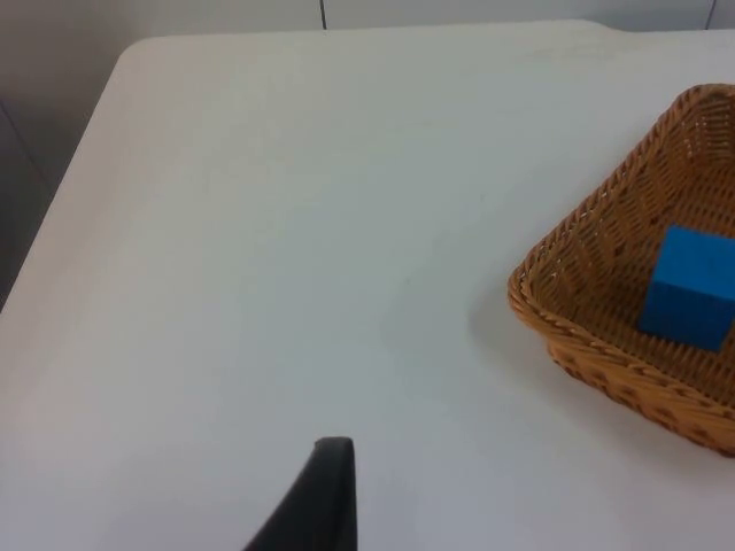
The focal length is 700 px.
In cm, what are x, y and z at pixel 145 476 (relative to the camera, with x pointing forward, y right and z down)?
(42.9, -13.7, 11.4)

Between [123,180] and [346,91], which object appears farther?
[346,91]

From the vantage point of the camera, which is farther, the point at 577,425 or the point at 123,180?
the point at 123,180

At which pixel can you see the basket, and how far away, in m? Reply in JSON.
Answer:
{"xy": [573, 258], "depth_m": 0.461}

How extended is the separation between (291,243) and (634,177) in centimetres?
25.5

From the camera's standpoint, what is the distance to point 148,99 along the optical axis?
0.692 meters

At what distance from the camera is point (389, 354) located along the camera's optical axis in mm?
476

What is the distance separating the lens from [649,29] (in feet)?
2.471

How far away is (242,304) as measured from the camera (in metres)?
0.513

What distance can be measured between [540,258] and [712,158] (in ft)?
0.723

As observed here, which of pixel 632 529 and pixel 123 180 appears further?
pixel 123 180

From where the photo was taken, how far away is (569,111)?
0.638 m

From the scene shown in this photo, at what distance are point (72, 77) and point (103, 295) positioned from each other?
395 mm

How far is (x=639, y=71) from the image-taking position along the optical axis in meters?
0.671

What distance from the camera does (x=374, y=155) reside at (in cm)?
61.6

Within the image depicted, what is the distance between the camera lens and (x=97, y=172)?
622mm

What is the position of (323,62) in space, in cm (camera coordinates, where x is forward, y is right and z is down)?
(71.7, -4.9, -22.9)

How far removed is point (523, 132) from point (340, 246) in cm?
20.4
